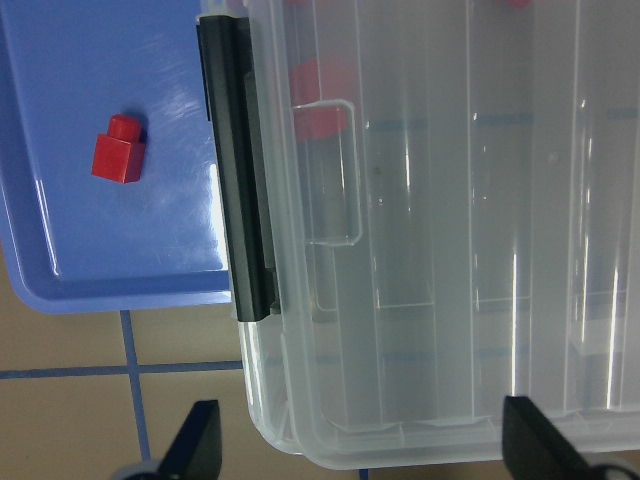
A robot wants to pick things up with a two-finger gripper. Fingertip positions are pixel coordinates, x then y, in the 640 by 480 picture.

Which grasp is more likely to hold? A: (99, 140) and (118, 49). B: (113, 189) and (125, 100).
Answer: B

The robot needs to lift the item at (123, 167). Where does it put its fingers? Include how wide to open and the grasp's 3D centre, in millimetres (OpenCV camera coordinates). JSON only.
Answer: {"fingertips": [[95, 139], [153, 155]], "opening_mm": 55, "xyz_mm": [-183, -87, 429]}

